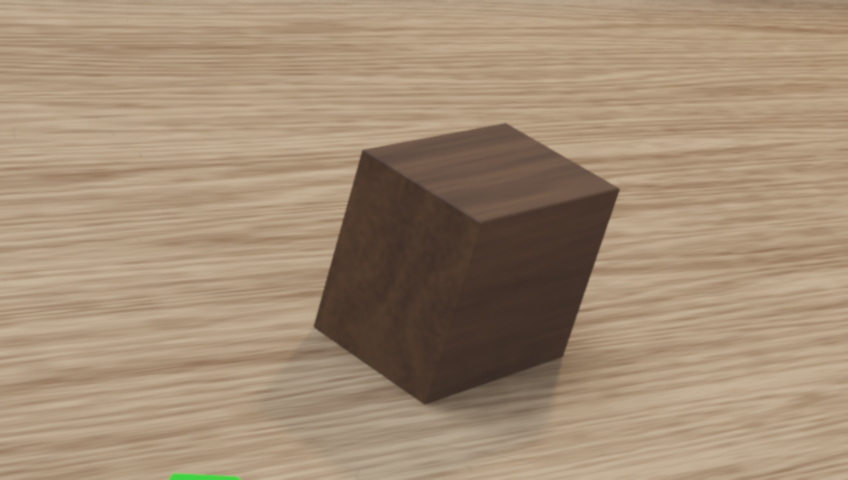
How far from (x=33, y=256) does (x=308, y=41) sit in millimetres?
293

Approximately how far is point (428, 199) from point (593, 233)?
0.244 ft

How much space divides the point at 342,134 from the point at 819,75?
37.5 cm

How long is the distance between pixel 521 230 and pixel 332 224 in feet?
0.437

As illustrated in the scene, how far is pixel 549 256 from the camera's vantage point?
0.658 m

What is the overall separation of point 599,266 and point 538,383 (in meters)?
0.115

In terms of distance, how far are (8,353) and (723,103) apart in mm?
508

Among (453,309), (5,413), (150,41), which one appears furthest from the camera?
(150,41)

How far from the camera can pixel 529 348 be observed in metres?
0.678

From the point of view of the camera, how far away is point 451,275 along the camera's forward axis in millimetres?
626

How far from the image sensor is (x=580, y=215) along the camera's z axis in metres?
0.660

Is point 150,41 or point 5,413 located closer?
point 5,413

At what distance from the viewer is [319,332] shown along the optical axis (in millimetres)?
669

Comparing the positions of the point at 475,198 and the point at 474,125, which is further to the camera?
the point at 474,125

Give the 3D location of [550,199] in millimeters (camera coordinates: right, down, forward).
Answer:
(42, -13, 646)

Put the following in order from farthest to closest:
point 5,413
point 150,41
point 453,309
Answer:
point 150,41 → point 453,309 → point 5,413

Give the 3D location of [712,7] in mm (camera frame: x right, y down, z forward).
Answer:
(173, -140, 1169)

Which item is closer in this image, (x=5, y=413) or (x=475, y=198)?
(x=5, y=413)

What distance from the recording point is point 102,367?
61.1 cm

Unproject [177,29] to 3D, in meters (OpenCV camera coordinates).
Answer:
(-0.113, -0.097, 0.895)

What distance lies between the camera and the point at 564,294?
0.679m

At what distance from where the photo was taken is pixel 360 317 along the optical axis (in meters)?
0.655

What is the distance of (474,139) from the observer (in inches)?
26.65
